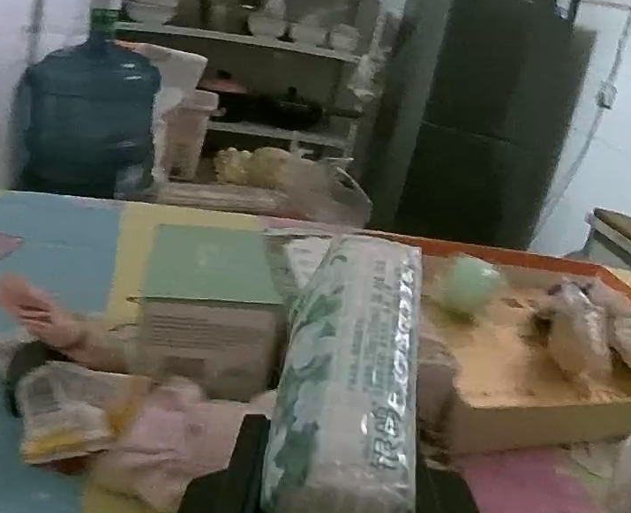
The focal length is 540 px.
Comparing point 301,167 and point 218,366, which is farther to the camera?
point 301,167

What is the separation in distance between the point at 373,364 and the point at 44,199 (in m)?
0.47

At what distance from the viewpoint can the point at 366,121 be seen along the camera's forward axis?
2.32m

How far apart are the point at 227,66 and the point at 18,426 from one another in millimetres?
2070

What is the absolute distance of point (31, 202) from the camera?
0.46 meters

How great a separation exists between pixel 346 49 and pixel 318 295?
2044 millimetres

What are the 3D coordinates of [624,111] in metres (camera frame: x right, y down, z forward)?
(1.214, -0.592, 1.844)

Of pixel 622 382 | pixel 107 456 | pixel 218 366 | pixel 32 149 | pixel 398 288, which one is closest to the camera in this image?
pixel 398 288

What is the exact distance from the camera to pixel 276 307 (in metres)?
0.25

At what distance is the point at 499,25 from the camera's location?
6.016 feet

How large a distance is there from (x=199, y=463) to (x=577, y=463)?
219mm

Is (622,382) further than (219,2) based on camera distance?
No

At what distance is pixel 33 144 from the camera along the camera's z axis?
0.92m

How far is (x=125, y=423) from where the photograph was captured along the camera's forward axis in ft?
0.70

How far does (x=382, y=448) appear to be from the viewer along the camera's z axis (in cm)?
8.5

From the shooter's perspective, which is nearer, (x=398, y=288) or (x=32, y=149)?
(x=398, y=288)

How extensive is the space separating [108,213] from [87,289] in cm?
14.4

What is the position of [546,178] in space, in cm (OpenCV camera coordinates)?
(101.2, -35.1, 221.5)

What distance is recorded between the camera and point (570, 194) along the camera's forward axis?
2129mm

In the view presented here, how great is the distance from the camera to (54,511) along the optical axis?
0.613ft

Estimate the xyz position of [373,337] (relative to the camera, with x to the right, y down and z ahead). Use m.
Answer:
(0.011, 0.016, 0.106)

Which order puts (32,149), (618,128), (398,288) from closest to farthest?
(398,288), (32,149), (618,128)

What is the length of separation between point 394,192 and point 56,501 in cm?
203.2
